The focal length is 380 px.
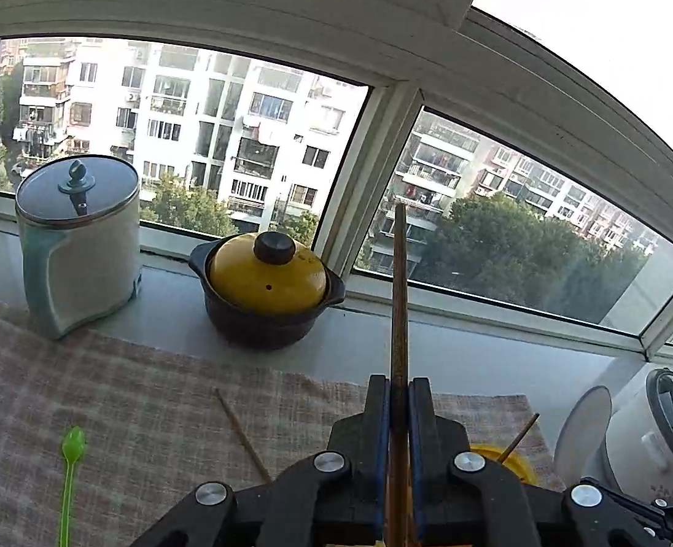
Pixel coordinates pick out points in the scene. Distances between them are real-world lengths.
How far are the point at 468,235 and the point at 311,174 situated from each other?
0.271 metres

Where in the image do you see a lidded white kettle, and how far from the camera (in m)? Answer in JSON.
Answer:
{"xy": [80, 248], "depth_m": 0.334}

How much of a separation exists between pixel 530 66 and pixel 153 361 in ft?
1.943

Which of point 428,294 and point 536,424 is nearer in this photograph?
point 536,424

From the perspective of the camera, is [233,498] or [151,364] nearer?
[233,498]

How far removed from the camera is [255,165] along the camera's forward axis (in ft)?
1.670

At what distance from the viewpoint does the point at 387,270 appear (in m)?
0.625

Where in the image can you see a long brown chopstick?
(400, 298)

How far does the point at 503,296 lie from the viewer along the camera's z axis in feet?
2.206

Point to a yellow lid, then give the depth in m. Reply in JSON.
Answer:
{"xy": [269, 291], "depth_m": 0.416}

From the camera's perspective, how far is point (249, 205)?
546mm

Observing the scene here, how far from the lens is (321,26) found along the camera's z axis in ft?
1.133

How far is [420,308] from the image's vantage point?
2.033 feet

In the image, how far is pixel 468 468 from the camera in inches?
2.79

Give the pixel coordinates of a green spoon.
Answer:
(68, 506)

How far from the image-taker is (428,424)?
89 millimetres

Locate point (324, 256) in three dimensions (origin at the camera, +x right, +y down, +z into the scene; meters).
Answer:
(-0.018, -0.024, 0.552)

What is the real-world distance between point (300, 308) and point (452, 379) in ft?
0.835

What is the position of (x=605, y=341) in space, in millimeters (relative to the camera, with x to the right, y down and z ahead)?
(630, 157, 722)

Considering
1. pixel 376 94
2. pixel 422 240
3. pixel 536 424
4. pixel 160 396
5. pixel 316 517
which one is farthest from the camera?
pixel 422 240

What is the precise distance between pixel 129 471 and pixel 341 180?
1.407ft
